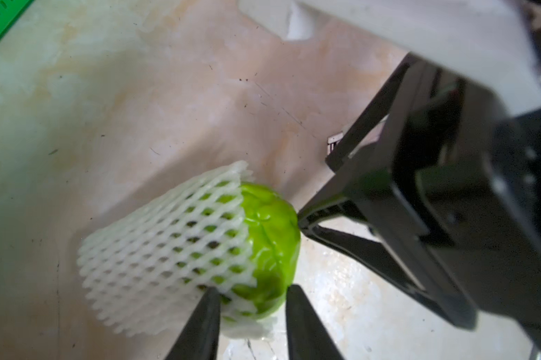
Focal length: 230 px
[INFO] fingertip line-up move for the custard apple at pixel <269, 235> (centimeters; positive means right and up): 0.8, 1.1
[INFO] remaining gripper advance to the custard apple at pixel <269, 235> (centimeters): 2.3
